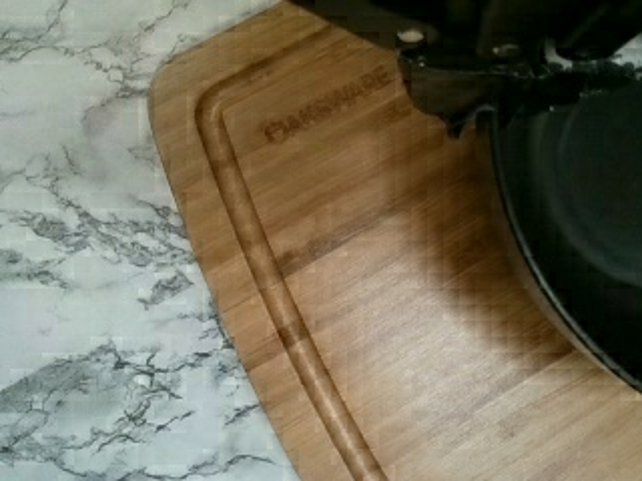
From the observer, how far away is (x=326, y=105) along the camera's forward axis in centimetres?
21.8

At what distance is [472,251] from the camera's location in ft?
0.710

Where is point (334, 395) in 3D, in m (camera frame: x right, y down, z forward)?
(0.005, 0.053, 0.213)

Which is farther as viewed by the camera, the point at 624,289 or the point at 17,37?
the point at 17,37

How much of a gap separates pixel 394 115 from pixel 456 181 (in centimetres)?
3.2

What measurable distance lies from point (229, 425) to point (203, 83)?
0.122 metres

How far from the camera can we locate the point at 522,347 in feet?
0.704

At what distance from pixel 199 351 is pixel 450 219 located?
0.337 feet

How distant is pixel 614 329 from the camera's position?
201 millimetres

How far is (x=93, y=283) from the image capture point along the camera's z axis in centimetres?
23.2

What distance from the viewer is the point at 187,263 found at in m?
0.233

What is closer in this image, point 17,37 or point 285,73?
point 285,73

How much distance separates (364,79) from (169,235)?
0.299ft

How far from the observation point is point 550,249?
0.208 meters

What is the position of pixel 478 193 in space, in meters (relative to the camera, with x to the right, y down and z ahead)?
(0.056, -0.017, 0.218)

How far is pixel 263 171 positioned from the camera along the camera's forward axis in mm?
216

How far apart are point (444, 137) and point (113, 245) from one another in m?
0.127

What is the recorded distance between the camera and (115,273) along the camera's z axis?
0.232 metres

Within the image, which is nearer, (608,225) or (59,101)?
(608,225)

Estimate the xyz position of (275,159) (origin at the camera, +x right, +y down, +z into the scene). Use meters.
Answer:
(-0.016, -0.028, 0.216)

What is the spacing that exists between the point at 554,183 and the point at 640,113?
4.1 centimetres
